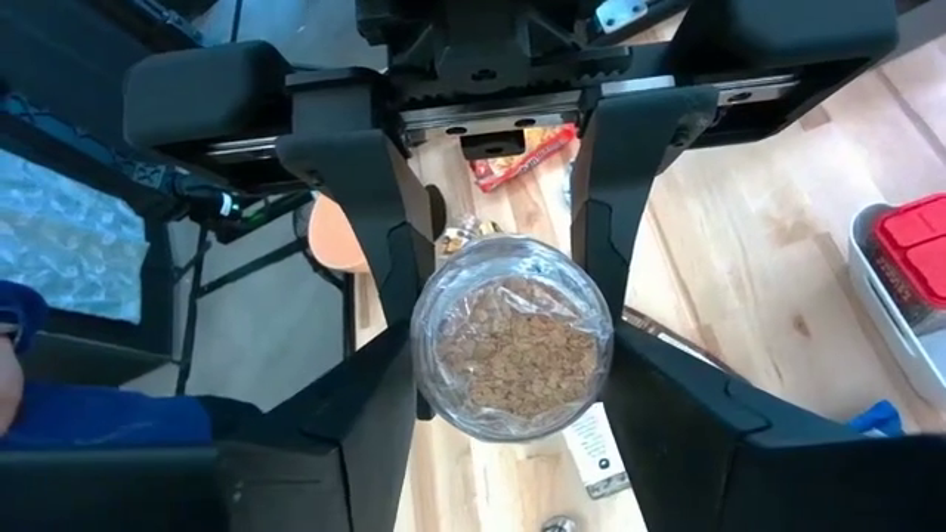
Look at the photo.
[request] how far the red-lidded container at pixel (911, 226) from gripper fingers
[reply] 0.321 metres
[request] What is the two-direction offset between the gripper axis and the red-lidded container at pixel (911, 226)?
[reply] right 0.260 metres, then down 0.027 metres
